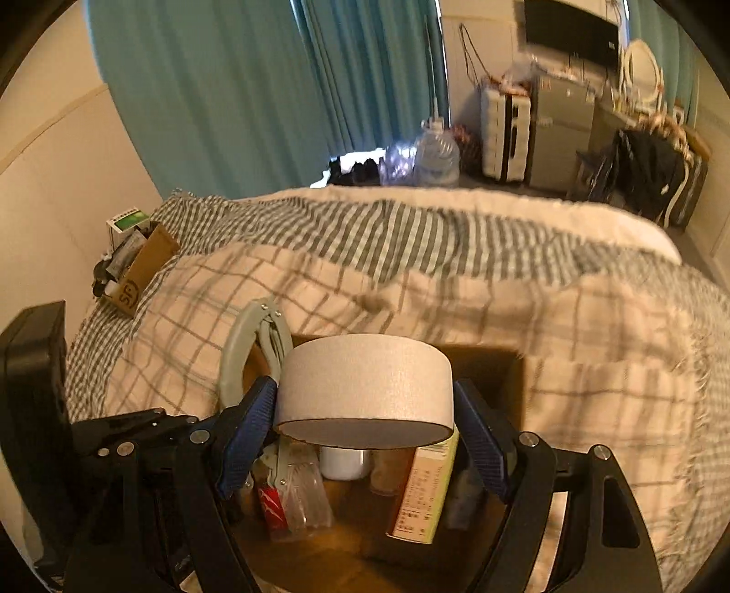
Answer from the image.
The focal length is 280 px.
Which is the far one, the surface at x=354, y=248 or the surface at x=342, y=547?
The surface at x=354, y=248.

Can you measure the surface at x=354, y=248 to the surface at x=342, y=547?
35.3 cm.

Distance between the surface at x=519, y=326 and the surface at x=305, y=362 please
22.5 cm.

Now determine: the surface at x=232, y=285 or the surface at x=305, y=362, which is farther from the camera?
The surface at x=232, y=285.

What's the z-distance of the surface at x=599, y=320 from the camera?
21.3 cm.

Along the viewing direction, how far away is the surface at x=401, y=64?
143.1 cm.

